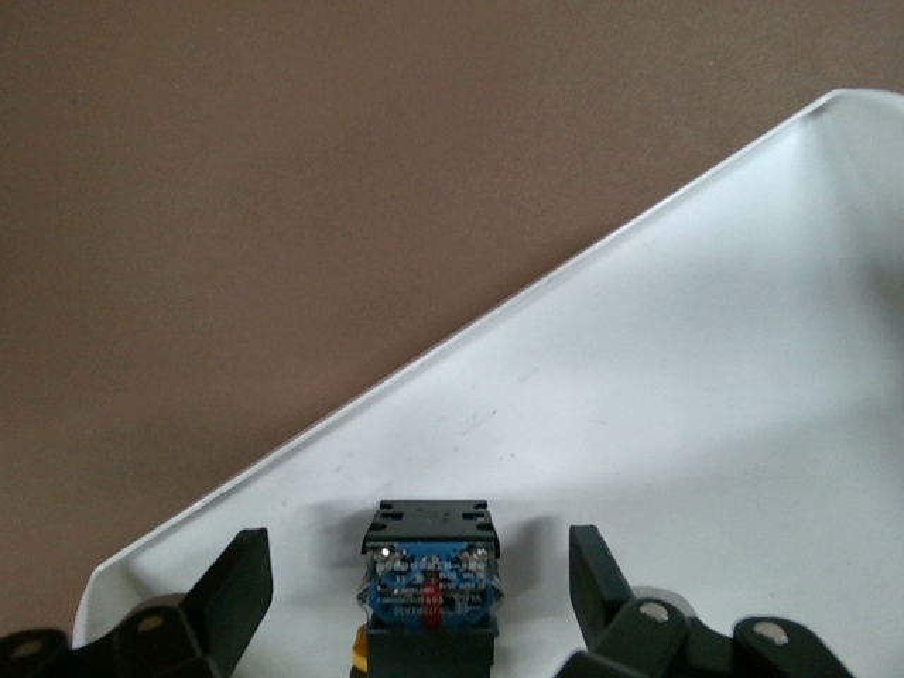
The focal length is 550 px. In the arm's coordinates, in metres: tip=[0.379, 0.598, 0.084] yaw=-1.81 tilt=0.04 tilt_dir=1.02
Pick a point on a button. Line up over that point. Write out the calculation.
Button: pixel (427, 579)
Spot straight below the gripper: (419, 540)
Offset right in the picture ≈ 0.003 m
Offset up in the picture ≈ 0.000 m
Picture right, in the arm's axes = (cos(yaw), sin(yaw)) = (cos(-1.81), sin(-1.81)) = (-0.237, -0.972)
Picture up, in the arm's axes = (-sin(yaw), cos(yaw)) = (0.972, -0.237)
Move = offset right × picture right + offset up × picture up = 0.003 × (-0.237, -0.972) + 0.000 × (0.972, -0.237) = (-0.001, -0.003) m
Goal = tip + move = (0.379, 0.598) + (-0.001, -0.003) = (0.378, 0.595) m
Length of the move = √((-0.001)² + (-0.003)²) = 0.003 m
Already lined up (within 0.02 m)? 0.003 < 0.02, so yes
